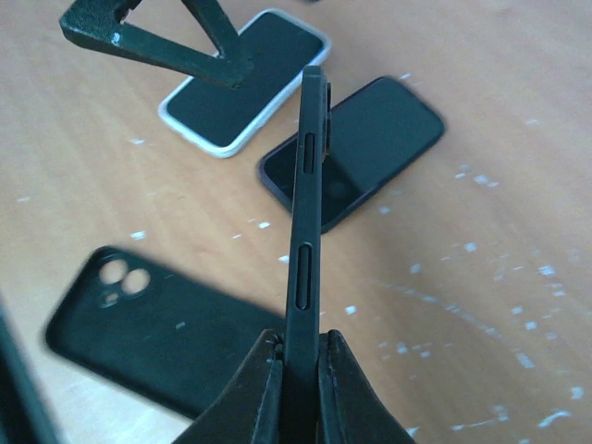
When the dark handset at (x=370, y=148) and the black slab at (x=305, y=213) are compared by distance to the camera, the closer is the black slab.
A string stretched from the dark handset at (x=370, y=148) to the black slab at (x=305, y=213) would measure 19.9 centimetres.
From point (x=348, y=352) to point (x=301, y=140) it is 6.4 centimetres.
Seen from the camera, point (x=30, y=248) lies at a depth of 25.5 centimetres.
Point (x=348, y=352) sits 7.7 centimetres from the camera.
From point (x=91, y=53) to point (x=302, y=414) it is 36.7 centimetres.
